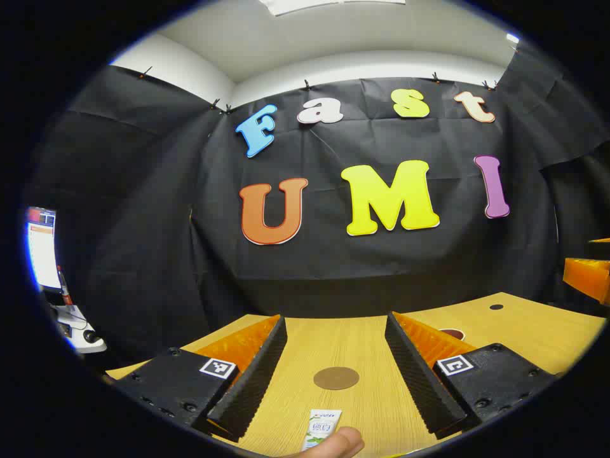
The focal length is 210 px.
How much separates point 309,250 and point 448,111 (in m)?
0.974

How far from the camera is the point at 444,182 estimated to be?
2.000ft

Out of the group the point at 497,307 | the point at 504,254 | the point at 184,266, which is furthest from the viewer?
the point at 184,266

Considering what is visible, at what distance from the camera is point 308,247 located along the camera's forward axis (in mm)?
699

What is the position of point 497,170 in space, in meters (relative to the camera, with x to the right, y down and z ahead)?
(0.778, -0.290, 0.519)

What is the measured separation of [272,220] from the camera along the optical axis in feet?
2.461

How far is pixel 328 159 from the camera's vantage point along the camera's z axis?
2.403 feet

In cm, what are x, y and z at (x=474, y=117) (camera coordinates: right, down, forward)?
(77.5, -63.3, 56.6)

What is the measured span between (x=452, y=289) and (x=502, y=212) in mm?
409

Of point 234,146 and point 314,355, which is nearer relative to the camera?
point 314,355

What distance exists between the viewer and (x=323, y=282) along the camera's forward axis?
671mm

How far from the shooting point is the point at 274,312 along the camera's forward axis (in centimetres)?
69.8

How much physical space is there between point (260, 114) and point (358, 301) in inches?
41.22

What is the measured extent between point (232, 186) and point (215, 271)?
40.8 cm

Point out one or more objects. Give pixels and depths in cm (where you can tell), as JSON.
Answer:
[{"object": "cup", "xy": [452, 332]}, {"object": "tabletop", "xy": [524, 327]}, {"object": "toothpaste", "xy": [321, 429]}, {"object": "round brown coaster", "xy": [335, 378], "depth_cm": 29.1}]

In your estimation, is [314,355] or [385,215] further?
[385,215]

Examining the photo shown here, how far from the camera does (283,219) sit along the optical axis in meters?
0.741

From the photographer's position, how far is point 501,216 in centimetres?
51.2
